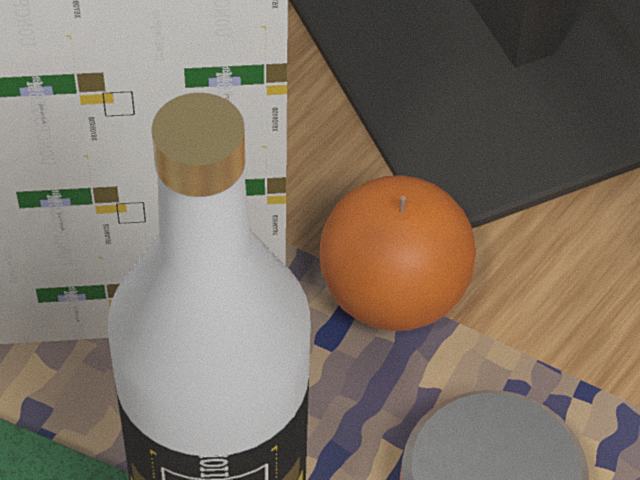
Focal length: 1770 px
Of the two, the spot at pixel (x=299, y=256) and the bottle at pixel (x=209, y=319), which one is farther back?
the spot at pixel (x=299, y=256)

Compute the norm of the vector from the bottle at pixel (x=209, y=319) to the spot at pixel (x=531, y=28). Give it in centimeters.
38.7 cm

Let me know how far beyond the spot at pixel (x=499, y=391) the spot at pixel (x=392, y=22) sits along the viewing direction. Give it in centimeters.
16.2 cm

